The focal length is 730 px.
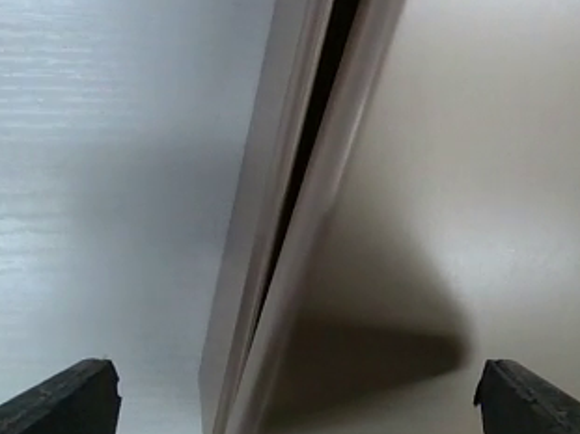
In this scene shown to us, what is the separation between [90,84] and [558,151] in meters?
0.119

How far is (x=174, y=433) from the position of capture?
0.759ft

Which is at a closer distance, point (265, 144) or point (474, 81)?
point (474, 81)

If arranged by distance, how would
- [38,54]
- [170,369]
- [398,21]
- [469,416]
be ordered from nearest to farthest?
[398,21] < [469,416] < [38,54] < [170,369]

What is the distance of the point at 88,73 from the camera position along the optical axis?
0.196 m

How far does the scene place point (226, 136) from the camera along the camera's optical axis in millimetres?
206

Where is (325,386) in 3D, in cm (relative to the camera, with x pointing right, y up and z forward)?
(0.7, -3.5, 14.9)

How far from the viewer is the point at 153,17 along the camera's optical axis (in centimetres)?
19.4

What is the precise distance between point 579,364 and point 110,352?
5.27 inches

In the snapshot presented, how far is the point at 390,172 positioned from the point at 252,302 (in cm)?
4.4

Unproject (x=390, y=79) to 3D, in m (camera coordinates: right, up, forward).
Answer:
(0.019, 0.025, 0.136)

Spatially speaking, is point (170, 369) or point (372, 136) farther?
point (170, 369)

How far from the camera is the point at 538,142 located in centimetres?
14.4

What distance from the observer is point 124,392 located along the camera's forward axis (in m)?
0.224

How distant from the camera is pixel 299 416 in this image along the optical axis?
0.150 meters

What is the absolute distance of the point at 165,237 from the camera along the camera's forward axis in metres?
0.212

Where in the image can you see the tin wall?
(269, 209)
